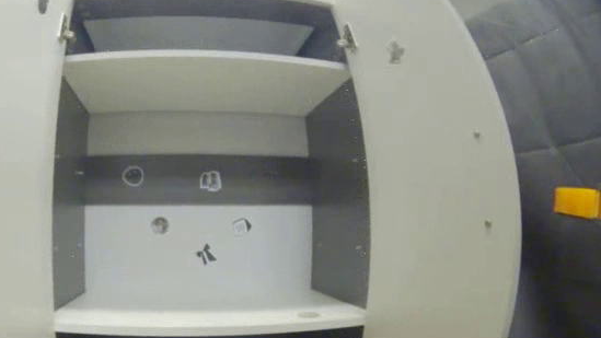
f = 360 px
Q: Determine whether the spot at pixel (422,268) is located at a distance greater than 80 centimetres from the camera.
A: no
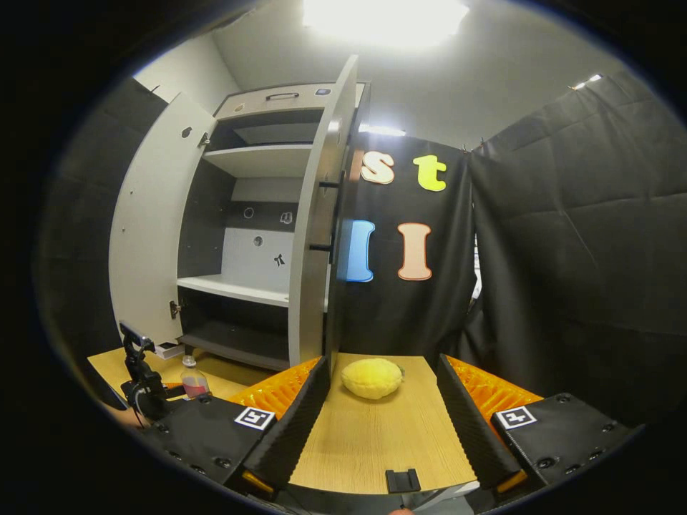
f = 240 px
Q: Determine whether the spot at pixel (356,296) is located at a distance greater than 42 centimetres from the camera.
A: yes
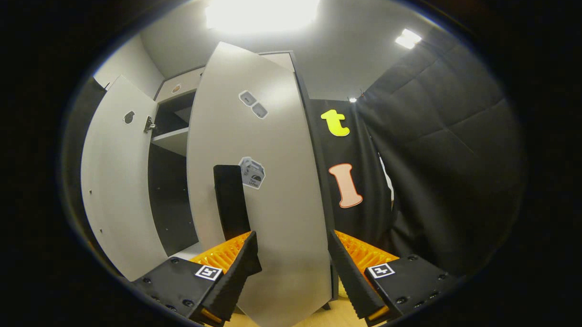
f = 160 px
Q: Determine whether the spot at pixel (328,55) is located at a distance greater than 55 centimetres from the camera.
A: yes
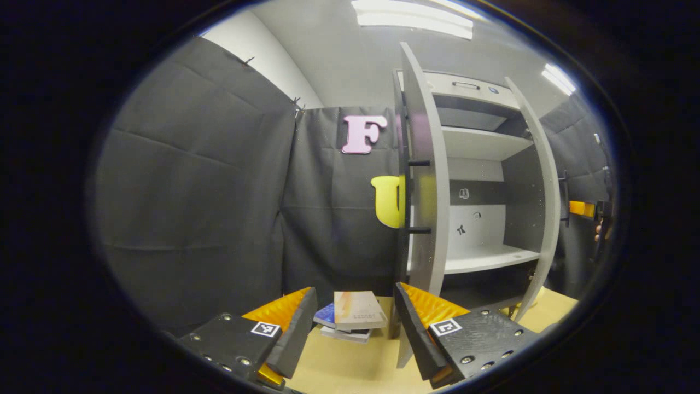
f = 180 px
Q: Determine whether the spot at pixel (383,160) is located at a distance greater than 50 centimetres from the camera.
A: yes
